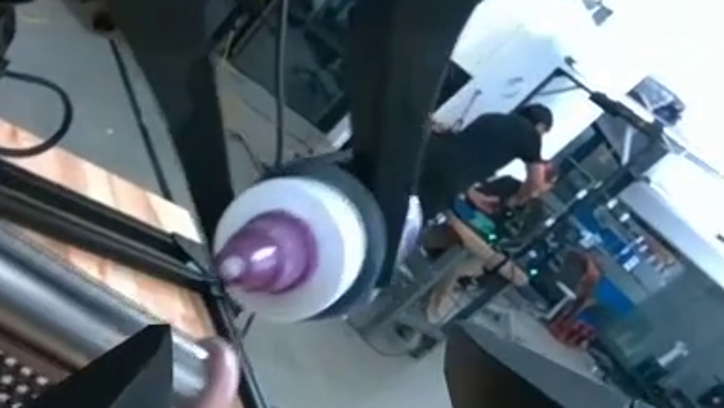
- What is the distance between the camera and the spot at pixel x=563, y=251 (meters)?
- ~4.53 meters.
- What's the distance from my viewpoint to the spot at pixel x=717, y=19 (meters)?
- ~4.26 meters.
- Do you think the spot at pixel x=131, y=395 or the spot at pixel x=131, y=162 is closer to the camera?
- The spot at pixel x=131, y=395.
